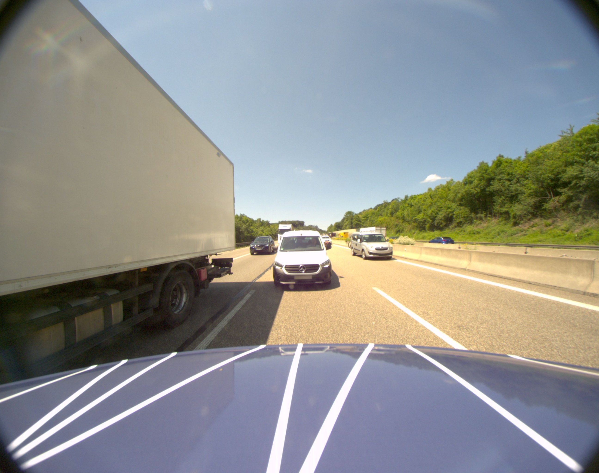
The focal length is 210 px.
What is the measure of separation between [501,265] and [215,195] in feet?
30.5

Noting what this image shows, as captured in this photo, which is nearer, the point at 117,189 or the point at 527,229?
the point at 117,189

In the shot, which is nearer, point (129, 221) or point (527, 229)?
point (129, 221)

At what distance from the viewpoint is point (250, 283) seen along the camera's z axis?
7796mm

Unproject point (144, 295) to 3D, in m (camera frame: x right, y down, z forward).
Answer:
(-2.30, 0.84, 3.10)

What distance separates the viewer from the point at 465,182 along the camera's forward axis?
4643 centimetres

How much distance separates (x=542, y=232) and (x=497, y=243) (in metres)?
7.72

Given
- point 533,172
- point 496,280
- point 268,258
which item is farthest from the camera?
point 533,172

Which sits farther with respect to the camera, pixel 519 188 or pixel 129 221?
pixel 519 188

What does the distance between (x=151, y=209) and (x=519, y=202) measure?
48.1 metres

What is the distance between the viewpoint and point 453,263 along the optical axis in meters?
9.34

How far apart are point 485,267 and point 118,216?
10.4 m

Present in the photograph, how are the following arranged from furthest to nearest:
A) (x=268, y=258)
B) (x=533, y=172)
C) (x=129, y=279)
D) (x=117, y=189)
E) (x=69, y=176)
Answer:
(x=533, y=172), (x=268, y=258), (x=129, y=279), (x=117, y=189), (x=69, y=176)

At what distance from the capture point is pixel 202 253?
4.58 meters

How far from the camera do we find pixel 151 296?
3.16 meters

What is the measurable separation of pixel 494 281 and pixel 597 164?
36.6m

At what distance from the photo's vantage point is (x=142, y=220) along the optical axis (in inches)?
115

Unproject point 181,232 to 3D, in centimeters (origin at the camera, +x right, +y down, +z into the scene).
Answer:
(-218, -11, 385)

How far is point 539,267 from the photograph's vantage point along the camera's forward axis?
5936mm

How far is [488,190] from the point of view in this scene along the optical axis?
40.0m

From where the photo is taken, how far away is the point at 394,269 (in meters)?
10.0

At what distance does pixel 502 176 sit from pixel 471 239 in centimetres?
1237

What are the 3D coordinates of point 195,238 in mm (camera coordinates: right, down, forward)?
(-2168, 4, 4339)
